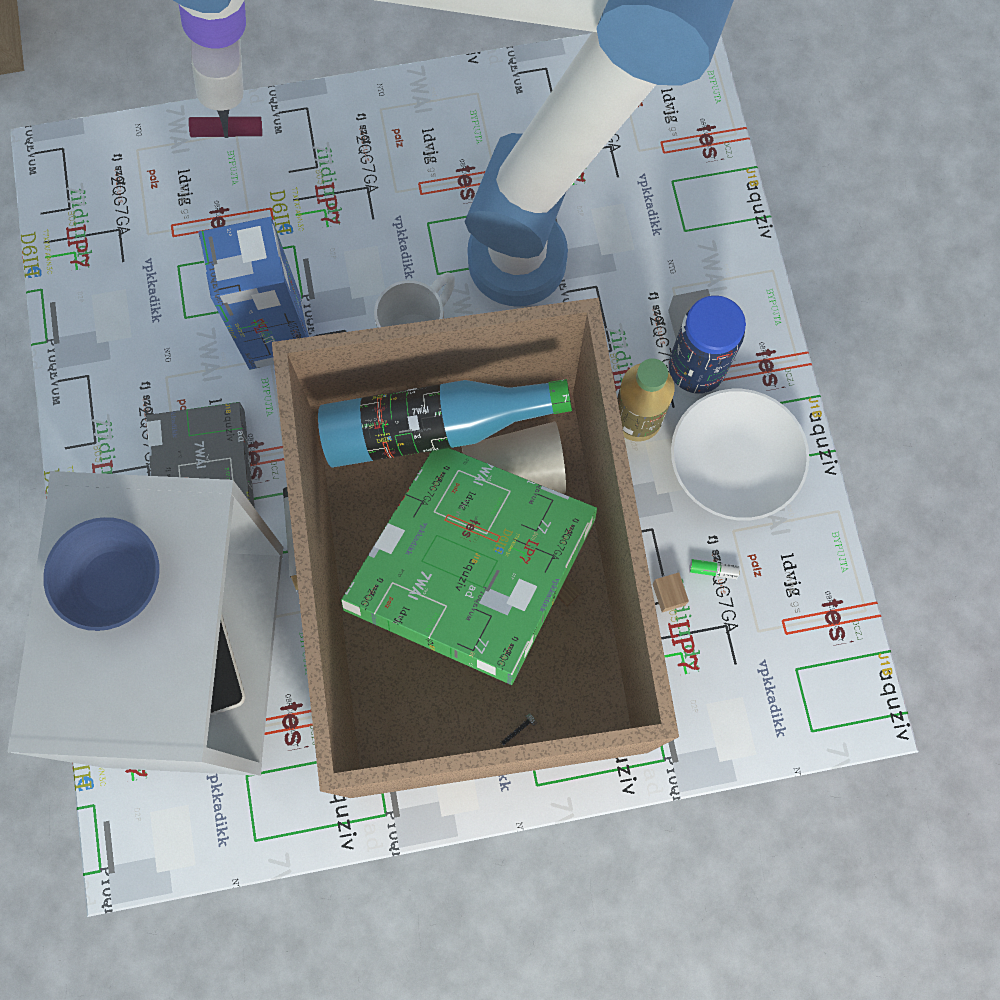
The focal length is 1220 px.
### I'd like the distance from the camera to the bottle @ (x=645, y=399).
4.0 feet

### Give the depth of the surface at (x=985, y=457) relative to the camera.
6.7 feet

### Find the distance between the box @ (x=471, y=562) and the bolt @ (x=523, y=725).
0.7 feet

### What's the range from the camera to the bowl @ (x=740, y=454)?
4.3 feet

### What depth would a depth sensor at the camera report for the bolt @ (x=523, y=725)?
4.0 feet

